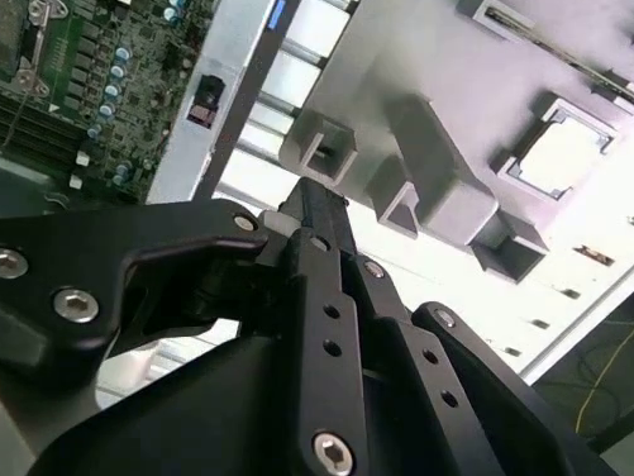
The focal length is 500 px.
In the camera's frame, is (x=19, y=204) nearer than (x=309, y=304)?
No

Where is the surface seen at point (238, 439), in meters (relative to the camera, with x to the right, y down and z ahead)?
(-0.011, 0.027, 0.068)

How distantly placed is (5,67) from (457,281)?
15.08 inches

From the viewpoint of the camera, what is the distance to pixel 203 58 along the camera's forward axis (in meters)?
0.175

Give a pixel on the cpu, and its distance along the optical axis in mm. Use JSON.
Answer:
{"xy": [561, 160], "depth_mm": 361}

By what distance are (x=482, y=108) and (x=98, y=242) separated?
1.067 feet

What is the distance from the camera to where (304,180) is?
16.4cm

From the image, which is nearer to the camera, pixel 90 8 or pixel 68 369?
pixel 68 369

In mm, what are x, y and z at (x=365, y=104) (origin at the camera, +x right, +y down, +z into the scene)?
(33, -93, 352)

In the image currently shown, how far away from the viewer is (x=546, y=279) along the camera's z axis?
17.51 inches

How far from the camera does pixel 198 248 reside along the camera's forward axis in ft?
0.320

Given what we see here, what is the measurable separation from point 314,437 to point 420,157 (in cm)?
24.8

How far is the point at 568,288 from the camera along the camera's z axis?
1.477 feet

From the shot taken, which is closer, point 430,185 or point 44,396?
point 44,396

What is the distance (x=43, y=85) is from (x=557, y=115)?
1.141 ft

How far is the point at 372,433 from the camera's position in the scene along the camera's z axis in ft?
0.262

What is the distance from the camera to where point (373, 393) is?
0.294 feet

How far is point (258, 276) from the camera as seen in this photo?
0.360 ft
